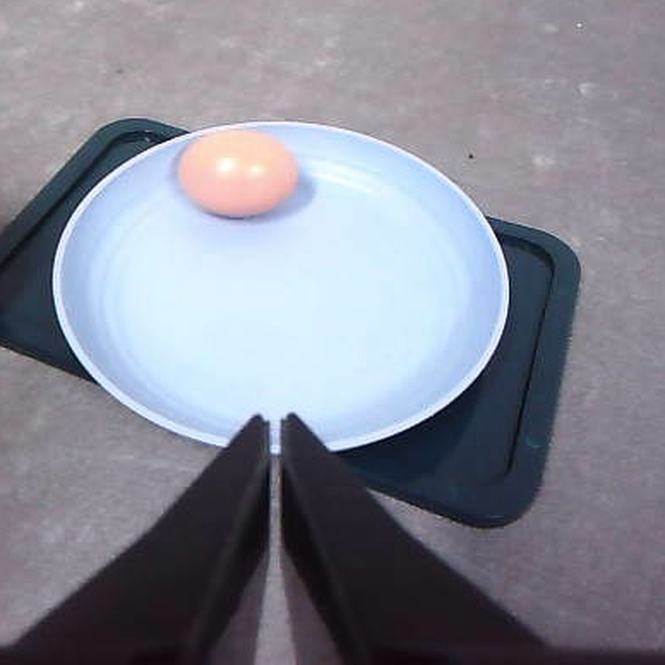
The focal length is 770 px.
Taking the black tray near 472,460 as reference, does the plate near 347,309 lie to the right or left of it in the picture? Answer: left
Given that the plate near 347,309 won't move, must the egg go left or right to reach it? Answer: right
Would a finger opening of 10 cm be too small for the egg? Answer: nope
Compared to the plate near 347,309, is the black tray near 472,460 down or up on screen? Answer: down
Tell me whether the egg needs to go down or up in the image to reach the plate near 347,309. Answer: down
